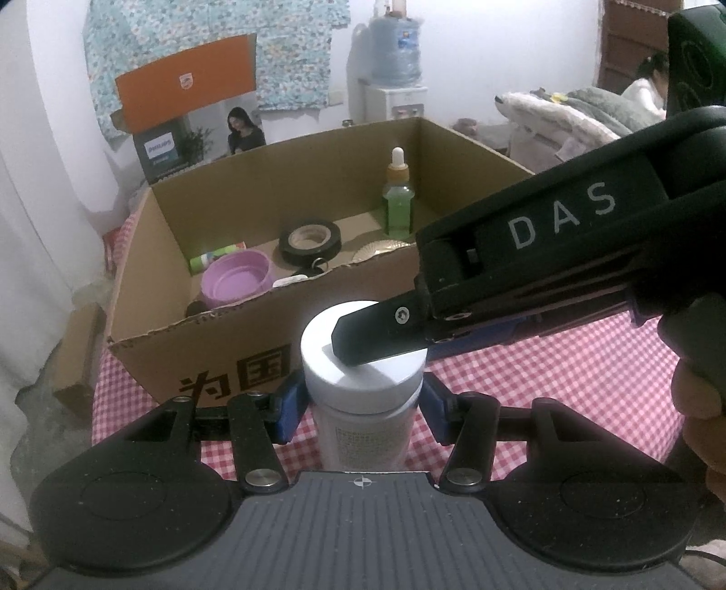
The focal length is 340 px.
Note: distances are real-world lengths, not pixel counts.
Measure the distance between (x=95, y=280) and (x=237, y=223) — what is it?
1225 mm

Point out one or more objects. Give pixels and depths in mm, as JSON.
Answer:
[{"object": "white-capped plastic bottle", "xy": [363, 386], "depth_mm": 107}, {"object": "cardboard box", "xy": [254, 359], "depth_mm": 177}]

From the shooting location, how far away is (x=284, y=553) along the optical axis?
0.138ft

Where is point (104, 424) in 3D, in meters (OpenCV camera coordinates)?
(-0.220, 0.104, 0.210)

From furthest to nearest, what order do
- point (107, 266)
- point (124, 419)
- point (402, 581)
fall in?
point (107, 266)
point (124, 419)
point (402, 581)

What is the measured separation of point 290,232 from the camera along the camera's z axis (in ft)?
1.141

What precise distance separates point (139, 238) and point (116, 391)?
13.5 cm

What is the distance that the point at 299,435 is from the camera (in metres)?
0.209

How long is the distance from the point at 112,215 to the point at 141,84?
0.722m

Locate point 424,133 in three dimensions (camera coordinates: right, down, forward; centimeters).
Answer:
(6.5, -18.3, 33.9)

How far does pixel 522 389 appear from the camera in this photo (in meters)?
0.219

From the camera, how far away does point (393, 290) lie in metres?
0.185

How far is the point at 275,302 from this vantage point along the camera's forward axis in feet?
0.510

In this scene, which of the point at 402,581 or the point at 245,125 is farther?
the point at 245,125

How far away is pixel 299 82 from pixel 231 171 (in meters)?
1.517

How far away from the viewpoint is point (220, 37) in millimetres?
1127

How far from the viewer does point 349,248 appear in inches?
13.57

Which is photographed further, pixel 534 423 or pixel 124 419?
pixel 124 419
